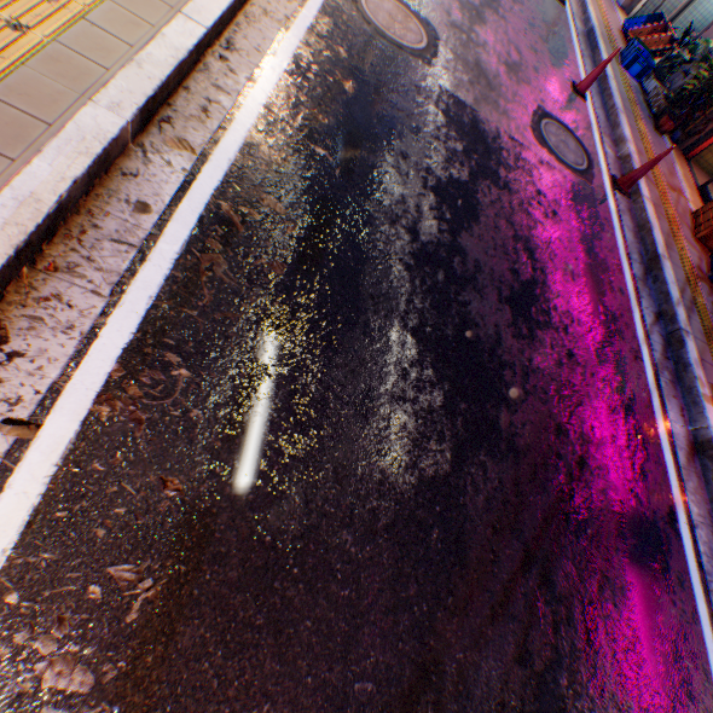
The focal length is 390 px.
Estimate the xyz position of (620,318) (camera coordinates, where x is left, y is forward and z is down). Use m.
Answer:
(-3.35, 4.91, -0.47)

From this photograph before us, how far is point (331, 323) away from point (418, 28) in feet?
17.6

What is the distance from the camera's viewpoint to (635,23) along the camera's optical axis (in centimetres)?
1115

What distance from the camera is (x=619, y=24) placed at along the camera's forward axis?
461 inches

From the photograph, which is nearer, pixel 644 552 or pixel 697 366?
pixel 644 552

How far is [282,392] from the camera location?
8.11ft

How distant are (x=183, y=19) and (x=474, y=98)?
400cm

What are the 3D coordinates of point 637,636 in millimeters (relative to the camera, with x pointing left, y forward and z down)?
(-2193, 2952, 2189)

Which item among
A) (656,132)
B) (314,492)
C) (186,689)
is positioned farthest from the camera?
(656,132)

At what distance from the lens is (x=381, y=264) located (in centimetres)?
336

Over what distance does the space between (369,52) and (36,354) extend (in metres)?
4.90

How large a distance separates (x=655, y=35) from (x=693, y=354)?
11.2m

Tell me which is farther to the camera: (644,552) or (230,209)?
(644,552)

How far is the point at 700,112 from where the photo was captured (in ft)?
27.0

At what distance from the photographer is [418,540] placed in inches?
97.3

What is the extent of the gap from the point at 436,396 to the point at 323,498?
122cm

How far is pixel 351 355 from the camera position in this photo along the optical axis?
2825 mm

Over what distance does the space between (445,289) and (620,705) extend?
337cm

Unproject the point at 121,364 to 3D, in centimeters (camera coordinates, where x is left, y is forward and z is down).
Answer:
(129, 212, 5)

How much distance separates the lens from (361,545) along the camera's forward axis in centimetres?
230

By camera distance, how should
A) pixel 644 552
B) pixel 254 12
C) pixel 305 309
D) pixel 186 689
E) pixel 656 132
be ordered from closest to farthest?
pixel 186 689 → pixel 305 309 → pixel 644 552 → pixel 254 12 → pixel 656 132

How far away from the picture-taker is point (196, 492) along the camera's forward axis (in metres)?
2.03

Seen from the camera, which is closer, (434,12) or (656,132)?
(434,12)
